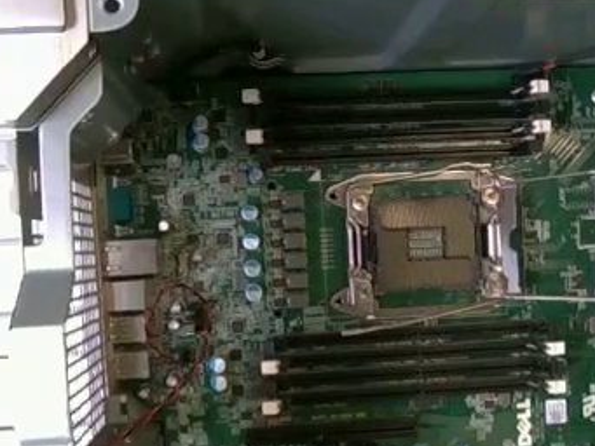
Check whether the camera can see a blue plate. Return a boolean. False
the depth at the long black memory sockets at <416, 364>? (Unit: inches) Around 14.1 inches.
